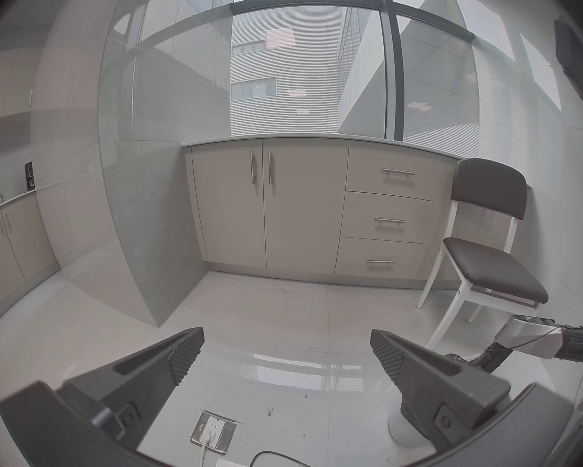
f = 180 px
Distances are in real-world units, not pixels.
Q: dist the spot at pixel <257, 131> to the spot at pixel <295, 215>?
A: I get 84.2 centimeters.
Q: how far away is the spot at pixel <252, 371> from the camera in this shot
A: Approximately 53.7 centimeters.
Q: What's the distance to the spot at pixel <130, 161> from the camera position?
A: Around 48.9 centimeters.
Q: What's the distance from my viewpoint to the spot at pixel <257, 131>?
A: Close to 125.2 centimeters.
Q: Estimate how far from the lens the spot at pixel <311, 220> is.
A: Maybe 85.7 centimeters.
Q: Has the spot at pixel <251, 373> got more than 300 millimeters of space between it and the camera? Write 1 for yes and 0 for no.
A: 1
